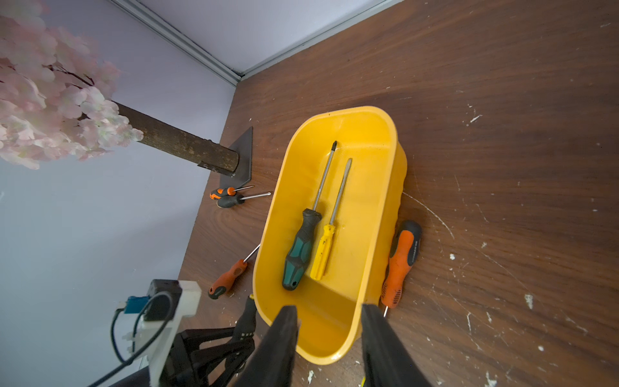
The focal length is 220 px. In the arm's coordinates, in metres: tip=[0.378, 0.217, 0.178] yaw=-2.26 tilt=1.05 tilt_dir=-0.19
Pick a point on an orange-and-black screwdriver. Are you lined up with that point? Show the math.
Orange-and-black screwdriver: at (405, 246)
Going straight down, the gripper lands at: (428, 305)
Offset right in the picture ~ -0.006 m
Offset up in the picture ~ 0.051 m
Picture right, in the arm's axes = (cos(yaw), sin(yaw)) = (cos(-2.26), sin(-2.26)) = (-0.636, -0.772)
Picture up, in the arm's axes = (-sin(yaw), cos(yaw)) = (0.772, -0.636)
Move = offset right * picture right + offset up * picture up = -0.006 * (-0.636, -0.772) + 0.051 * (0.772, -0.636) = (0.043, -0.028) m
Target = tip + move = (0.378, 0.217) + (0.043, -0.028) = (0.421, 0.189) m
Distance to move = sqrt(0.043**2 + (-0.028)**2) = 0.051 m
Lined up (within 0.02 m)? 0.051 >= 0.02, so no
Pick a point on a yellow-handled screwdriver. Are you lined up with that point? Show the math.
Yellow-handled screwdriver: at (319, 265)
Going straight down, the gripper lands at: (428, 305)
Offset right in the picture ~ -0.122 m
Offset up in the picture ~ 0.042 m
Picture right, in the arm's axes = (cos(yaw), sin(yaw)) = (cos(-2.26), sin(-2.26)) = (-0.636, -0.772)
Picture up, in the arm's axes = (-sin(yaw), cos(yaw)) = (0.772, -0.636)
Move = offset right * picture right + offset up * picture up = -0.122 * (-0.636, -0.772) + 0.042 * (0.772, -0.636) = (0.110, 0.067) m
Target = tip + move = (0.378, 0.217) + (0.110, 0.067) = (0.488, 0.284) m
Distance to move = sqrt(0.110**2 + 0.067**2) = 0.129 m
Lined up (within 0.02 m)? 0.129 >= 0.02, so no
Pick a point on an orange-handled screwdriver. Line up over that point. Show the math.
Orange-handled screwdriver: at (222, 285)
Going straight down, the gripper lands at: (428, 305)
Offset right in the picture ~ -0.362 m
Offset up in the picture ~ 0.022 m
Picture right, in the arm's axes = (cos(yaw), sin(yaw)) = (cos(-2.26), sin(-2.26)) = (-0.636, -0.772)
Picture up, in the arm's axes = (-sin(yaw), cos(yaw)) = (0.772, -0.636)
Move = offset right * picture right + offset up * picture up = -0.362 * (-0.636, -0.772) + 0.022 * (0.772, -0.636) = (0.247, 0.265) m
Target = tip + move = (0.378, 0.217) + (0.247, 0.265) = (0.625, 0.482) m
Distance to move = sqrt(0.247**2 + 0.265**2) = 0.362 m
Lined up already (within 0.02 m)? 0.362 >= 0.02, so no
